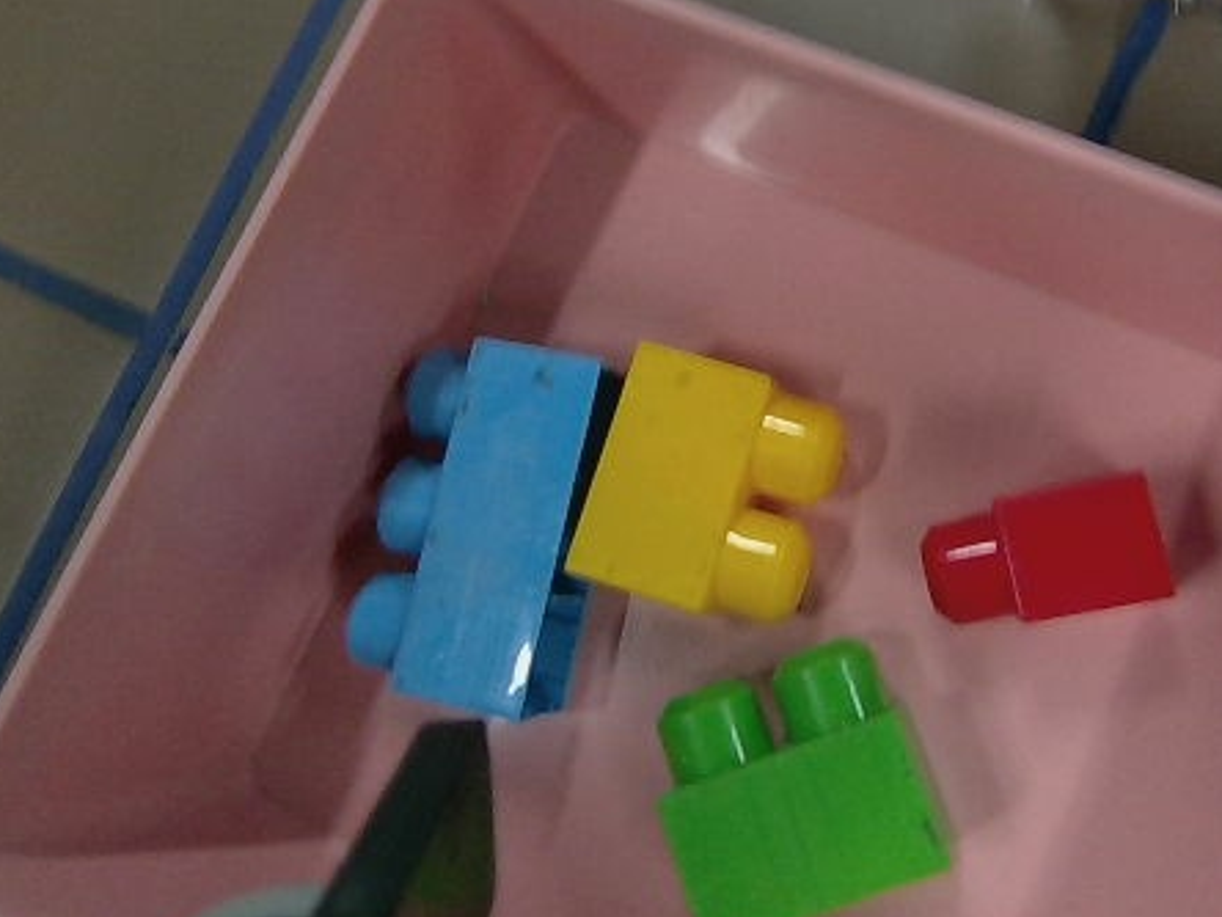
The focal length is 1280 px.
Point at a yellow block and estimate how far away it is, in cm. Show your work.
Position in the image: (708, 436)
Endpoints: (676, 604), (748, 369)
Size in the image = sqrt((748 - 676)^2 + (604 - 369)^2) = 246 px
Real size: about 6.3 cm
Distance from the camera = focal length * real size / size in the image = 1280 * 6.3 / 246 = 32.8 cm
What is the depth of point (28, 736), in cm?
29.1
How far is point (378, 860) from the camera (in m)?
0.115
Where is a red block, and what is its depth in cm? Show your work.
Position in the image: (1058, 552)
Endpoints: (925, 575), (1160, 532)
Size in the image = sqrt((1160 - 925)^2 + (575 - 532)^2) = 239 px
Real size: about 6.2 cm
Distance from the camera = focal length * real size / size in the image = 1280 * 6.2 / 239 = 33.2 cm
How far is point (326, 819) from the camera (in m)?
0.378
